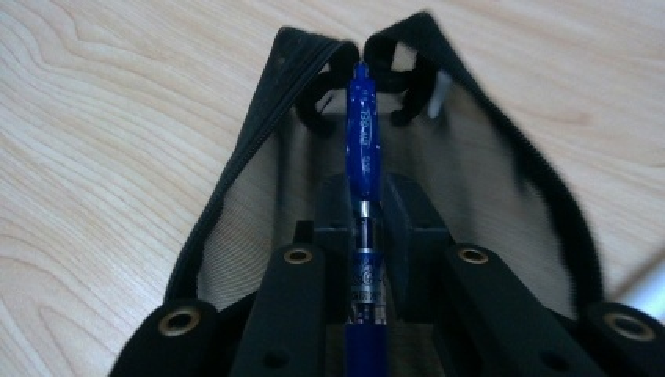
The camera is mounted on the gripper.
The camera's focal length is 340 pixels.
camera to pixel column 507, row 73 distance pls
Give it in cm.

18.7 cm or so.

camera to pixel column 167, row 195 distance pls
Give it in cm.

17.2 cm or so.

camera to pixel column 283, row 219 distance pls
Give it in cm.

16.2 cm or so.

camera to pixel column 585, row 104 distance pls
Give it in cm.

17.6 cm or so.

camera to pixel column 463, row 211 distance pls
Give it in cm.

15.8 cm or so.

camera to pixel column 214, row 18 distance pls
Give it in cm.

21.9 cm or so.

